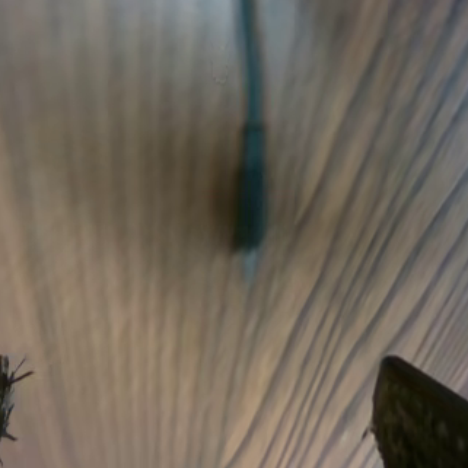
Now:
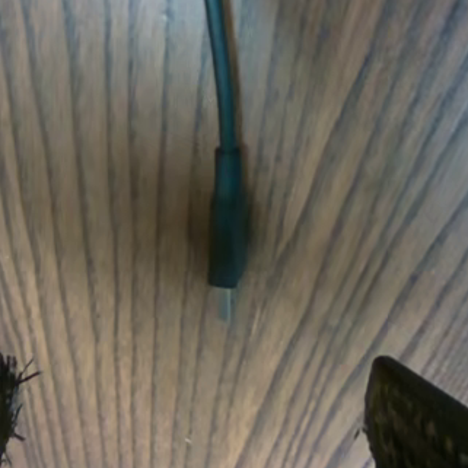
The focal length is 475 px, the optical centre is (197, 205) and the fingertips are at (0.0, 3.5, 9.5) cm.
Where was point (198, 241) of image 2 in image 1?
[223, 211]
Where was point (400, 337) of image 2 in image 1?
[405, 303]
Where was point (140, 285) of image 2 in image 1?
[168, 252]
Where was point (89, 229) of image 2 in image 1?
[124, 200]
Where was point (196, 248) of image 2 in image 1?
[220, 217]
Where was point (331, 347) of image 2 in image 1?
[342, 312]
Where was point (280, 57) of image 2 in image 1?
[300, 44]
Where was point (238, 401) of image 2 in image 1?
[255, 363]
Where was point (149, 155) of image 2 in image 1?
[180, 132]
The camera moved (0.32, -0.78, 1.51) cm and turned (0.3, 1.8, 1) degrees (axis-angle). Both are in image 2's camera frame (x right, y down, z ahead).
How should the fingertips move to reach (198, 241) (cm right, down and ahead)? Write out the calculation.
Same point in image 1: (223, 211)
Lens distortion: small
With the camera's turn undone = (223, 211) rotated by (-0.3, -1.8, -1) degrees = (208, 213)
Shift in y = 213 - 241 = -28 px
Pixels from centre = 213 - 205 = 8 px
Depth = (focal length * move down - pixels from centre * move ahead) / shift = (475 * (-0.78) - 8 * 1.51) / (-28) = (-370.5 - 12.08) / (-28) = -382.58 / (-28) = 13.7 cm
Right of the camera = (x - centre x) * depth / focal length = (198 - 197) * 13.7 / 475 = 0.0 cm
Down from the camera = (y - centre y) * depth / focal length = (241 - 205) * 13.7 / 475 = 1.0 cm
Offset = (right, down, depth) - fingertips = (0.0, 1.0, 13.7) - (0.0, 3.5, 9.5) = (0.0, -2.5, 4.2) cm
Between the fingers? no
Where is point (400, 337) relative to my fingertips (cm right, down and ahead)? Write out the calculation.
Same point in image 1: (405, 303)
Lens distortion: small
With the camera's turn undone = (405, 303) rotated by (-0.3, -1.8, -1) degrees = (389, 301)
Shift in y = 301 - 337 = -36 px
Pixels from centre = 301 - 205 = 96 px
Depth = (focal length * move down - pixels from centre * move ahead) / shift = (475 * (-0.78) - 96 * 1.51) / (-36) = (-370.5 - 144.96) / (-36) = -515.46 / (-36) = 14.3 cm
Right of the camera = (x - centre x) * depth / focal length = (400 - 197) * 14.3 / 475 = 6.1 cm
Down from the camera = (y - centre y) * depth / focal length = (337 - 205) * 14.3 / 475 = 4.0 cm
Offset = (right, down, depth) - fingertips = (6.1, 4.0, 14.3) - (0.0, 3.5, 9.5) = (6.1, 0.5, 4.8) cm
Between the fingers? no
